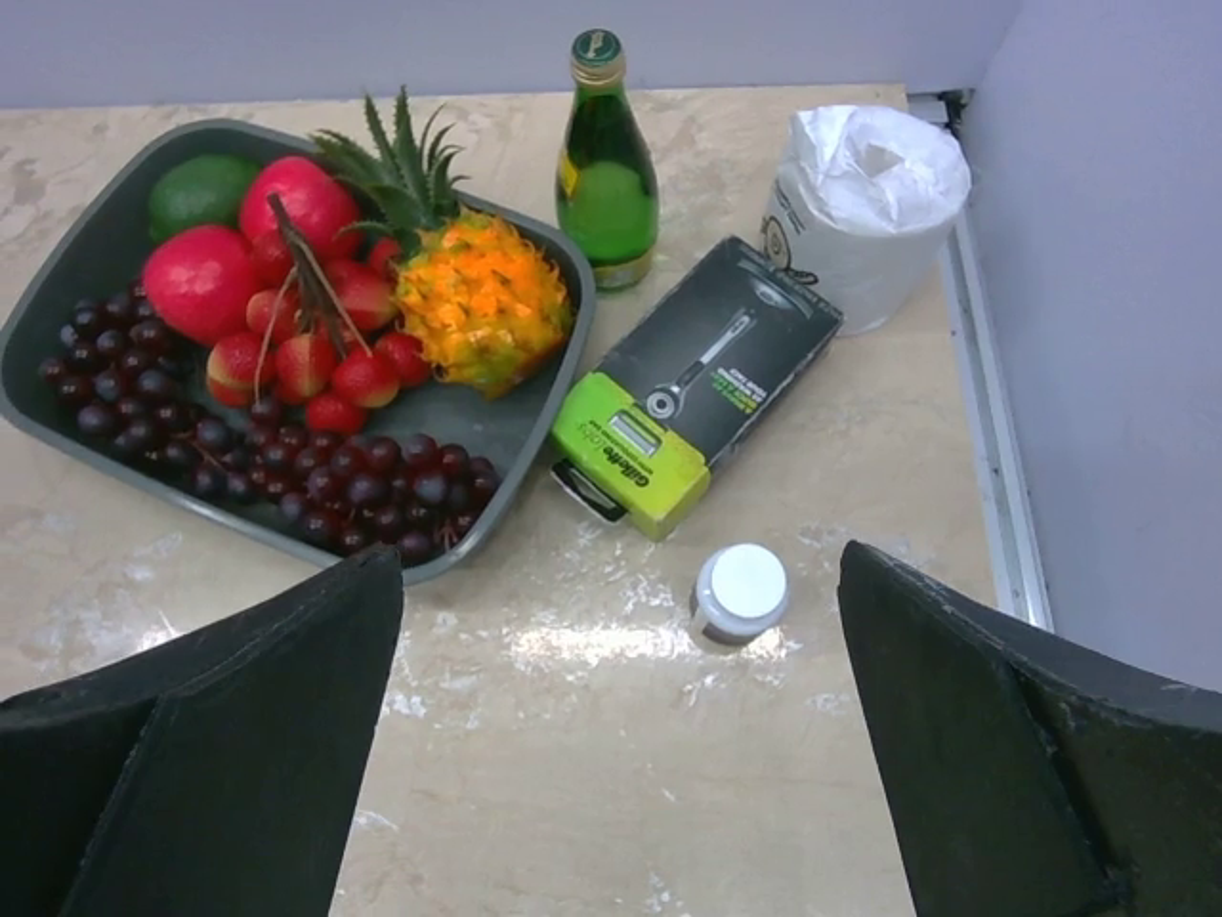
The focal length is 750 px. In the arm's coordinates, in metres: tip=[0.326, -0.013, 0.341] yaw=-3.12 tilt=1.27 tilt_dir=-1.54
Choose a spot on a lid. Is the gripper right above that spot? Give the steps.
Lid: pixel (596, 62)
Spot straight below the gripper: (640, 705)
Gap right in the picture ≈ -0.018 m
Gap up in the picture ≈ 0.294 m
Picture right, in the arm's axes = (cos(yaw), sin(yaw)) = (cos(-3.12), sin(-3.12)) = (-1.000, -0.022)
Picture up, in the arm's axes = (-sin(yaw), cos(yaw)) = (0.022, -1.000)
Move = gap right × picture right + gap up × picture up = -0.018 × (-1.000, -0.022) + 0.294 × (0.022, -1.000) = (0.024, -0.294) m
Goal = tip + move = (0.326, -0.013) + (0.024, -0.294) = (0.350, -0.307) m
Length of the move = √(0.024² + (-0.294)²) = 0.295 m
Lined up (within 0.02 m)? 0.295 ≥ 0.02, so no
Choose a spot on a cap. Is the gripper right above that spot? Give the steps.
Cap: pixel (739, 600)
Spot straight below the gripper: (640, 705)
Gap right in the picture ≈ 0.053 m
Gap up in the picture ≈ 0.044 m
Picture right, in the arm's axes = (cos(yaw), sin(yaw)) = (cos(-3.12), sin(-3.12)) = (-1.000, -0.022)
Picture up, in the arm's axes = (-sin(yaw), cos(yaw)) = (0.022, -1.000)
Move = gap right × picture right + gap up × picture up = 0.053 × (-1.000, -0.022) + 0.044 × (0.022, -1.000) = (-0.052, -0.045) m
Goal = tip + move = (0.326, -0.013) + (-0.052, -0.045) = (0.274, -0.058) m
Length of the move = √((-0.052)² + (-0.045)²) = 0.069 m
Lined up (within 0.02 m)? 0.069 ≥ 0.02, so no
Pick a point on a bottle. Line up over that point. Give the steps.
Bottle: pixel (604, 176)
Spot straight below the gripper: (640, 705)
Gap right in the picture ≈ -0.018 m
Gap up in the picture ≈ 0.287 m
Picture right, in the arm's axes = (cos(yaw), sin(yaw)) = (cos(-3.12), sin(-3.12)) = (-1.000, -0.022)
Picture up, in the arm's axes = (-sin(yaw), cos(yaw)) = (0.022, -1.000)
Move = gap right × picture right + gap up × picture up = -0.018 × (-1.000, -0.022) + 0.287 × (0.022, -1.000) = (0.024, -0.287) m
Goal = tip + move = (0.326, -0.013) + (0.024, -0.287) = (0.350, -0.300) m
Length of the move = √(0.024² + (-0.287)²) = 0.288 m
Lined up to begin with (within 0.02 m)? 0.288 ≥ 0.02, so no
